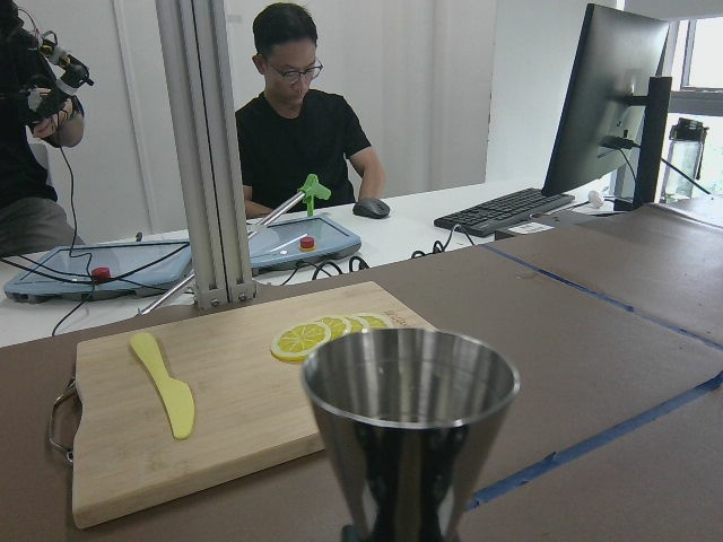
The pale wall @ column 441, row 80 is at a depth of 249.7 centimeters.
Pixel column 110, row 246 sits 106.9 centimeters from the camera.
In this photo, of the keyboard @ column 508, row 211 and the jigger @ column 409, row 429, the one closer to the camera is the jigger.
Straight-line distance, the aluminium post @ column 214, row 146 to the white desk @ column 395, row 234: 69.2 centimeters.
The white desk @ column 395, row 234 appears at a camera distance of 120.4 centimeters.
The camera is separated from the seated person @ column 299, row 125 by 169.9 centimeters.
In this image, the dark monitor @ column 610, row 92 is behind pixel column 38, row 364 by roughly 48.0 centimeters.
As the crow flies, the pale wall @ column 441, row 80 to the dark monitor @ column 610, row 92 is 161.4 centimeters.
